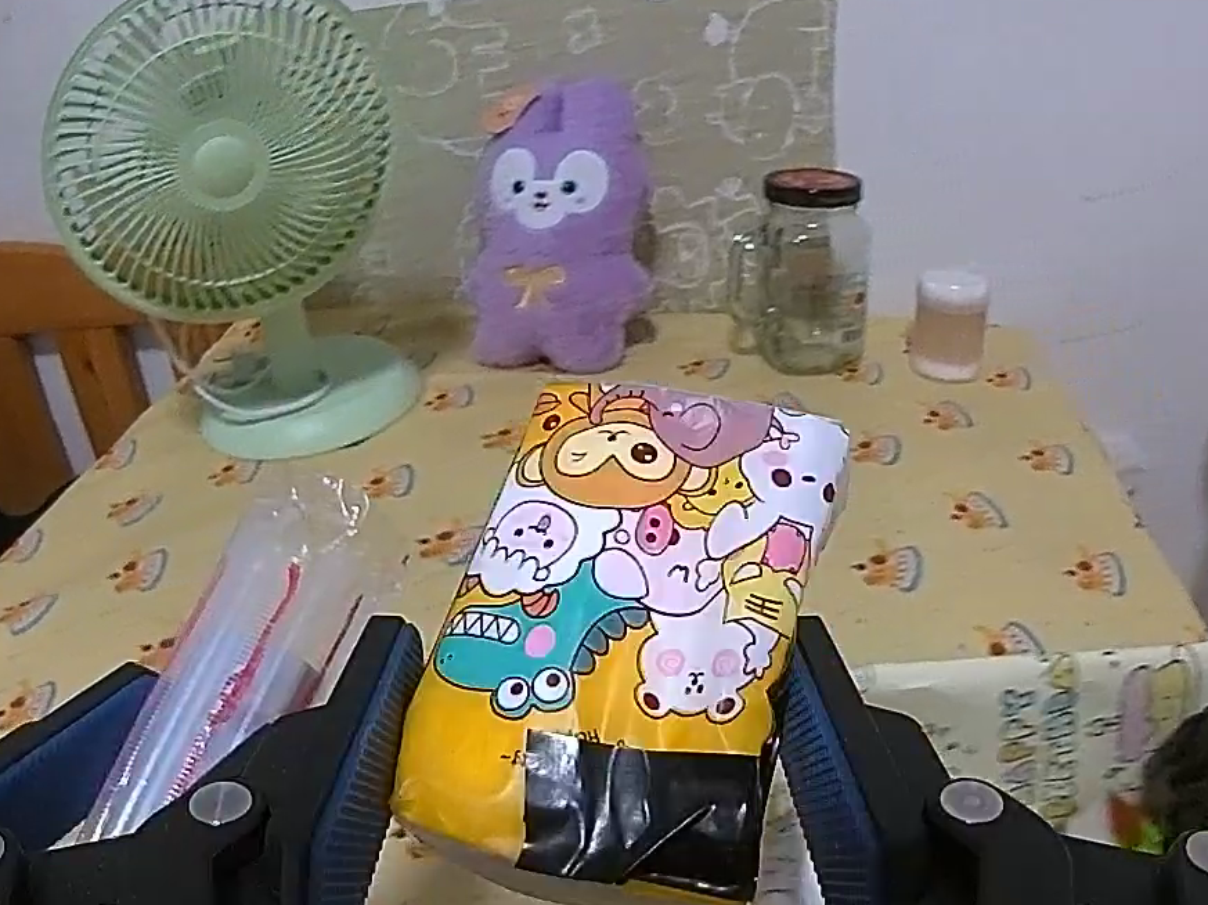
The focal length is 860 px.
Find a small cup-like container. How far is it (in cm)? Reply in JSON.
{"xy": [948, 324], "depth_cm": 57.4}
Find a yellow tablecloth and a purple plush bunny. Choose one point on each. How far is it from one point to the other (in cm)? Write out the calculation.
Yellow tablecloth: at (959, 519), depth ≈ 44.2 cm
Purple plush bunny: at (554, 231), depth ≈ 60.2 cm
Difference across the image ≈ 30.0 cm
Depth difference = 60.2 - 44.2 = 16.0 cm
Distance = sqrt(difference across the image^2 + depth difference^2) = sqrt(30.0^2 + 16.0^2) = 34.0 cm
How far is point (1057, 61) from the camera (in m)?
0.577
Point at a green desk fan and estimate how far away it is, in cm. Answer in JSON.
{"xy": [222, 187], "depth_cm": 42.3}
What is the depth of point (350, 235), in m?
0.504
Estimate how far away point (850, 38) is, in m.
0.600
